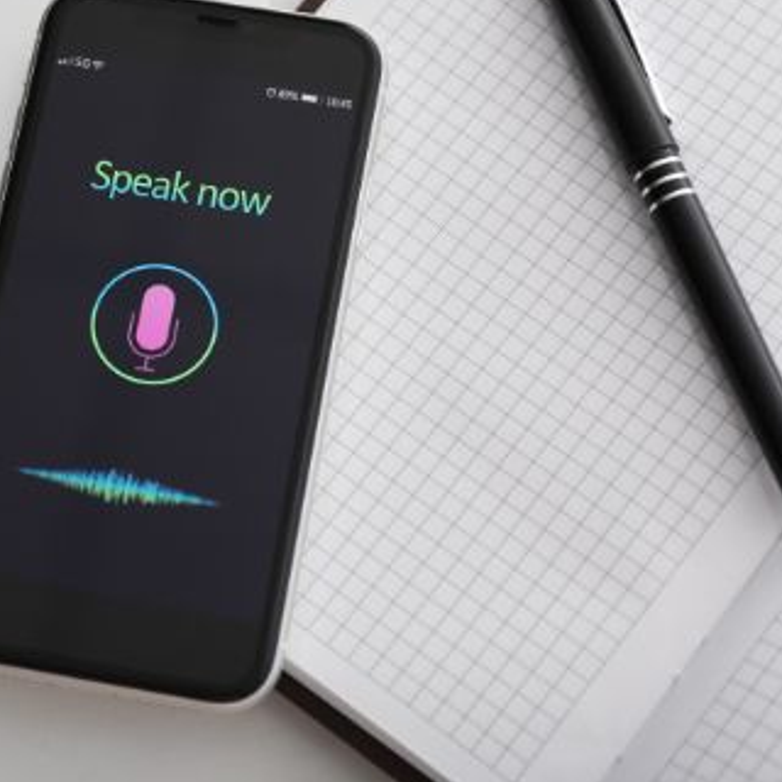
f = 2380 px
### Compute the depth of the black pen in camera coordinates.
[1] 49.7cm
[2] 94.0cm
[1]

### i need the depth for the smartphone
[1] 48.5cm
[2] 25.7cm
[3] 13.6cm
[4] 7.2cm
[1]

